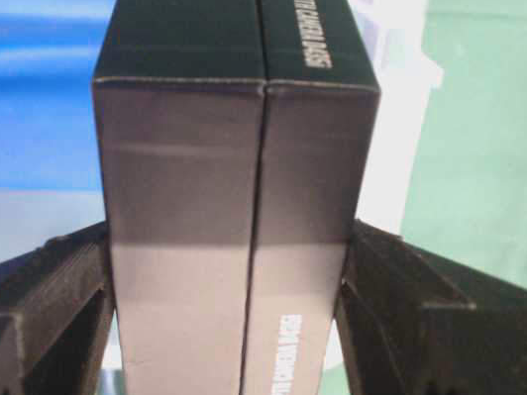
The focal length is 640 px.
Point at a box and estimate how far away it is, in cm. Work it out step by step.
Pixel: (231, 163)
Edges: (104, 194), (358, 194)
Span in the image = 358 − 104 = 254 px
Actual span ≈ 4.9 cm
Distance = focal length × actual span ÷ span in the image = 640 × 4.9 ÷ 254 = 12.3 cm
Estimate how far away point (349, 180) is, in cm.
12.4
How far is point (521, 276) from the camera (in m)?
0.468
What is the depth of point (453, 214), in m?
0.445
